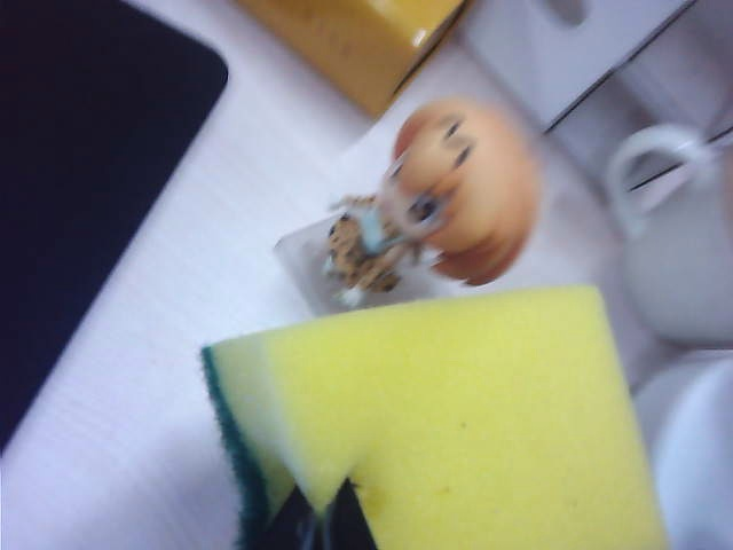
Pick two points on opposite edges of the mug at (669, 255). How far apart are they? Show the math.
Real span: about 11.1 cm
Edges: (669, 125), (669, 339)
Span in the image = 339 - 125 = 214 px
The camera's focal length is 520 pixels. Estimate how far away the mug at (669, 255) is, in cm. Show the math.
Depth = focal length * real span / span in the image = 520 * 11.1 / 214 = 27.0 cm
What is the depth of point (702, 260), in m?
0.238
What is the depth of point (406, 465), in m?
0.102
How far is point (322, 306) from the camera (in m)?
0.219
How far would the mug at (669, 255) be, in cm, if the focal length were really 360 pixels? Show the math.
Depth = focal length * real span / span in the image = 360 * 11.1 / 214 = 18.7 cm
